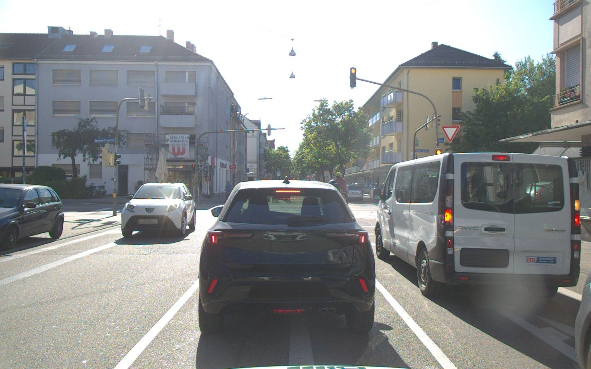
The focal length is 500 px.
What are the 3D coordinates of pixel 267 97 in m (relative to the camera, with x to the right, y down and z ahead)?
(-3.11, -7.52, 46.96)

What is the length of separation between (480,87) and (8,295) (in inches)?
1843

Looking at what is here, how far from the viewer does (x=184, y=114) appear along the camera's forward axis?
149ft

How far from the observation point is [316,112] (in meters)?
55.9

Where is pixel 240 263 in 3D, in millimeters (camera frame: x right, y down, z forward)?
(-558, 733, 4639)

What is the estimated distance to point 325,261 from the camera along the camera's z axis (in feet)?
15.0

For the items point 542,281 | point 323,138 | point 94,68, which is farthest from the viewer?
point 323,138

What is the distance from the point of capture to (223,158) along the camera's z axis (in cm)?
5650

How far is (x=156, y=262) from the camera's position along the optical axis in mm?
9700

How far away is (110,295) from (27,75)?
47.4 meters

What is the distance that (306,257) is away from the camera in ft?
15.0

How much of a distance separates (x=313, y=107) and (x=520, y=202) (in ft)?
171

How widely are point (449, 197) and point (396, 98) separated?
42.8 m

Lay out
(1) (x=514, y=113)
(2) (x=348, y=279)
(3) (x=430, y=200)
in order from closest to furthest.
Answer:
(2) (x=348, y=279), (3) (x=430, y=200), (1) (x=514, y=113)

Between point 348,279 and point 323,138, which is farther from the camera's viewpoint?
point 323,138

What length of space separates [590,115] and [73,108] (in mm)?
44564

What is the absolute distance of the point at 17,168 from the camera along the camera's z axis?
4572 centimetres

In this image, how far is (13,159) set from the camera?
4666 centimetres

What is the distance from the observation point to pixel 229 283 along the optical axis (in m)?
4.63

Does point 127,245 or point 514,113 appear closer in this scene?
point 127,245

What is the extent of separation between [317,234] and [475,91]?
39.8 meters

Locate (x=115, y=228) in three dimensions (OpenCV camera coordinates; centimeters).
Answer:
(-638, 156, 1714)

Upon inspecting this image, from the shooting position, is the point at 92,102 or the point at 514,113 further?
the point at 92,102
